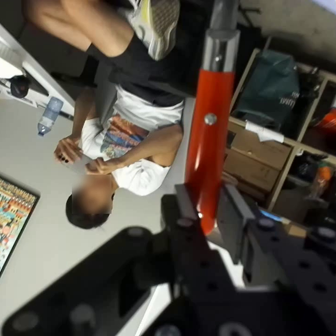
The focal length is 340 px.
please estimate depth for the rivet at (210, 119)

0.15 m.

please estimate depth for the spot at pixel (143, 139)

1.66 m.

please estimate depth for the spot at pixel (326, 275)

0.10 m.

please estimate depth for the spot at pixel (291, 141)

1.75 m.

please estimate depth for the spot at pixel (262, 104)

1.74 m.

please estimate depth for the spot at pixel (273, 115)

1.73 m.

